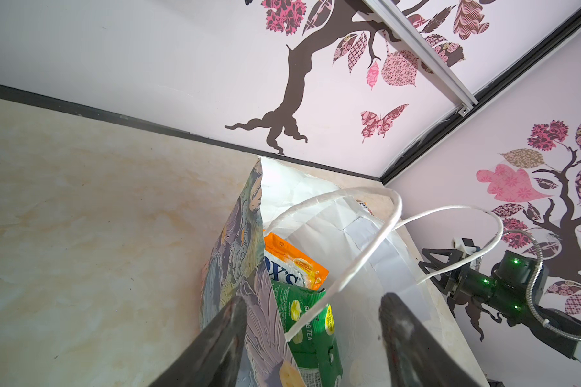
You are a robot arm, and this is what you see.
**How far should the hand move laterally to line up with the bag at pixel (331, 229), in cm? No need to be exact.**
right by 3 centimeters

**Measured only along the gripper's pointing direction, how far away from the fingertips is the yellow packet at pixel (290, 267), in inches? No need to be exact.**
5 inches

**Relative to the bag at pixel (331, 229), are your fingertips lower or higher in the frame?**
lower

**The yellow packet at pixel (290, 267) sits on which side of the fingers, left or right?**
left

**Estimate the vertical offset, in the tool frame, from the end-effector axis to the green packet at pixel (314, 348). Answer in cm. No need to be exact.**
down by 14 centimeters

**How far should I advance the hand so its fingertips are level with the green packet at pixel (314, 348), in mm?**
59 millimeters

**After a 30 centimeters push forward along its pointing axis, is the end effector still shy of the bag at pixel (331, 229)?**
no

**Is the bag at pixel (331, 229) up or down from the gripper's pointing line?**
down

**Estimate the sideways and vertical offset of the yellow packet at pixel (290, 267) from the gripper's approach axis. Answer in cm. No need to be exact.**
left by 2 centimeters, then down by 11 centimeters

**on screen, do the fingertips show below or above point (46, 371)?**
above

